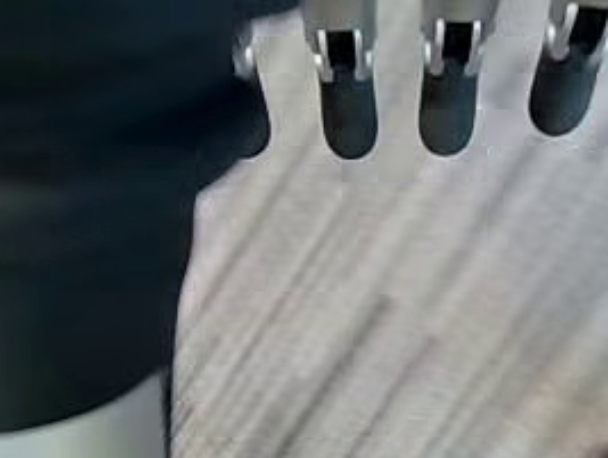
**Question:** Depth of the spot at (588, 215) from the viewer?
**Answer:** 25.0 inches.

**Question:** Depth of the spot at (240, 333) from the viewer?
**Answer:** 31.3 inches.

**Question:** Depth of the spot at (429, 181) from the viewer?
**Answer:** 28.3 inches.

